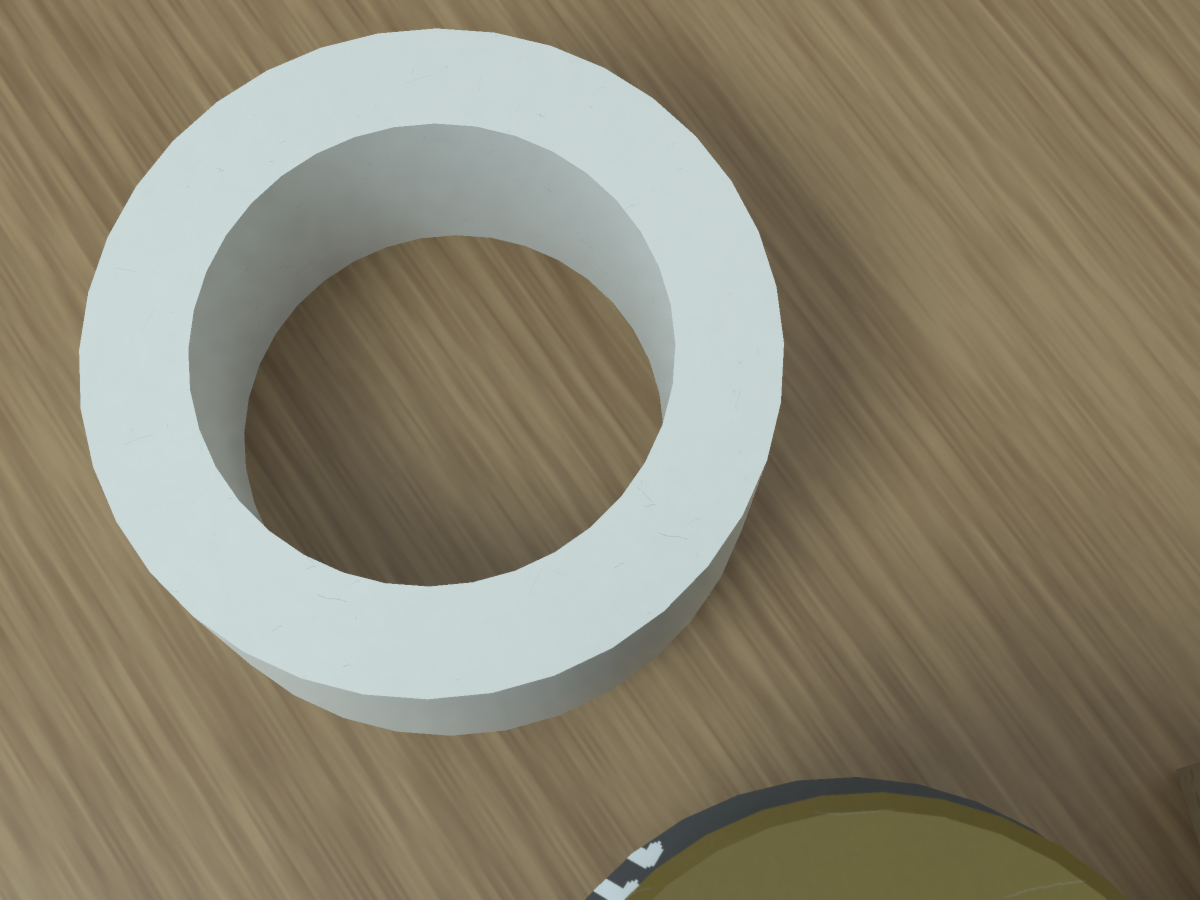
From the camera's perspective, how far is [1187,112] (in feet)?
1.149

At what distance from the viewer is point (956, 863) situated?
7.42 inches

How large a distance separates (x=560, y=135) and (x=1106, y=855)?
153 mm

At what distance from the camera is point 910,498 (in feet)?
1.082

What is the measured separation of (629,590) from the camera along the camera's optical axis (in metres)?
0.276

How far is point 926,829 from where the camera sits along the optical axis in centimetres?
18.9

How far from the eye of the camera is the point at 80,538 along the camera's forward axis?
1.073 ft

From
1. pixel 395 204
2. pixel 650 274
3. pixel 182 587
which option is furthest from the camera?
pixel 395 204

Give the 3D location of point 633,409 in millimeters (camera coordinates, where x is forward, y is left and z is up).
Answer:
(334, -6, 7)

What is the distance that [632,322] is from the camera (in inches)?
13.20

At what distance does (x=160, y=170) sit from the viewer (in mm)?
294

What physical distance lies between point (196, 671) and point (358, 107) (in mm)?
102

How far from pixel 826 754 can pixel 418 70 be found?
0.443 feet

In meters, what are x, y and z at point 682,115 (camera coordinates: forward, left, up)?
(0.349, -0.016, 0.064)

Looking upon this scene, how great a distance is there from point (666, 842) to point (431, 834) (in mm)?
115

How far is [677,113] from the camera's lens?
35.0 cm

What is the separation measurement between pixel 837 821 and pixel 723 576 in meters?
0.138

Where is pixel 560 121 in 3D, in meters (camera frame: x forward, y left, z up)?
(0.297, 0.006, 0.053)

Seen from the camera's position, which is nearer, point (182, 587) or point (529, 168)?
point (182, 587)

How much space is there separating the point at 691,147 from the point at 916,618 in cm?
9.3

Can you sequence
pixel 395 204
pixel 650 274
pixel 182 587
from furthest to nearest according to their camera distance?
1. pixel 395 204
2. pixel 650 274
3. pixel 182 587

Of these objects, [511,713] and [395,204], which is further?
[395,204]
